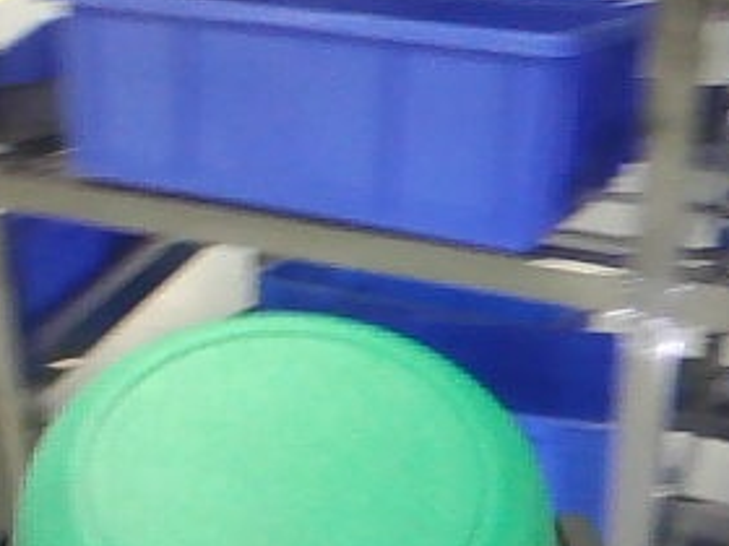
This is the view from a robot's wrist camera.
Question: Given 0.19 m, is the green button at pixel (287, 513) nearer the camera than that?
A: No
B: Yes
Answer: B

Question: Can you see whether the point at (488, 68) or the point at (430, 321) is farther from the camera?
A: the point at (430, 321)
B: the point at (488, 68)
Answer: A

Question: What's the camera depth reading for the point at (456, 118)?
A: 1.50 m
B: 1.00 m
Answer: B

